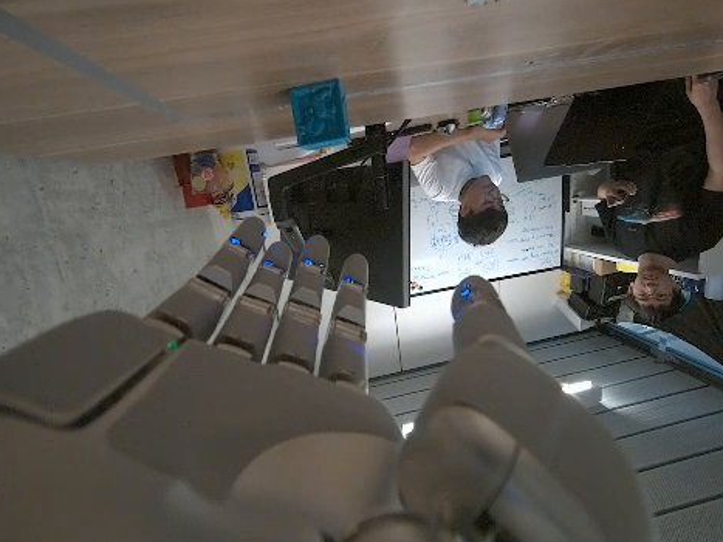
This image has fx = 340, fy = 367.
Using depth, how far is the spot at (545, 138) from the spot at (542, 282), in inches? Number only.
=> 75.8
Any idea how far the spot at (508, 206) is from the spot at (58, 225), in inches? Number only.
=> 94.2
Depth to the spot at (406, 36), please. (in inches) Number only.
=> 11.0
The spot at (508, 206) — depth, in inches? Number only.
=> 93.4
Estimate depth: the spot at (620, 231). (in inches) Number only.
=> 75.1
